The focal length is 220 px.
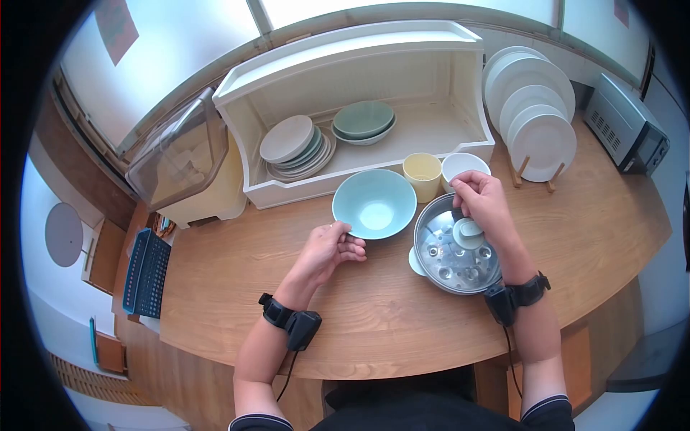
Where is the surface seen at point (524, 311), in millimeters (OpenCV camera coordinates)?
(235, 131, 239)

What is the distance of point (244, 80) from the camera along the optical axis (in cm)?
35.1

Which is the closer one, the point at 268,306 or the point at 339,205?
the point at 268,306

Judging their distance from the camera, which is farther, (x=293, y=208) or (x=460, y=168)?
(x=293, y=208)

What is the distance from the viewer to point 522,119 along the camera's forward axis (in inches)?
13.52

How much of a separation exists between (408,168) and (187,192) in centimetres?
51.6

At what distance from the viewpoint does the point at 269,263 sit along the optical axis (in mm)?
433

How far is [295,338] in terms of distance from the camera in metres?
0.284

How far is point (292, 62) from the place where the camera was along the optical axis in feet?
1.091

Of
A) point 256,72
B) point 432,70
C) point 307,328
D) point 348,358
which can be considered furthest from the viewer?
point 432,70

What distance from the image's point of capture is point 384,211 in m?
0.416

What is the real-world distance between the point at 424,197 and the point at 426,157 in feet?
0.454

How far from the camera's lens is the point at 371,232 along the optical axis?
1.316 feet

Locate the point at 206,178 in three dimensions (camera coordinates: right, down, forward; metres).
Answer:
(-0.333, -0.091, 0.384)

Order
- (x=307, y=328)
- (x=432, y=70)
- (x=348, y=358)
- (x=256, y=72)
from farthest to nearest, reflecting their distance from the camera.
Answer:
1. (x=432, y=70)
2. (x=256, y=72)
3. (x=348, y=358)
4. (x=307, y=328)

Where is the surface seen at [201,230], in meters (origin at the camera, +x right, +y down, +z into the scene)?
(-0.464, 0.027, 0.520)

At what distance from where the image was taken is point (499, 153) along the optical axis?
45.5 cm

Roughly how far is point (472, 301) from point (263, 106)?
0.681 m

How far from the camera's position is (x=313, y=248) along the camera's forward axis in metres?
0.326

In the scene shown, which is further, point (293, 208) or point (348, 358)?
point (293, 208)

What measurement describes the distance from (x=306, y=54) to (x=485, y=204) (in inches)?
16.82

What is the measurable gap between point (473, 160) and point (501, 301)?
277mm

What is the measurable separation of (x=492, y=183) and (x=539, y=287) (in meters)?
0.166
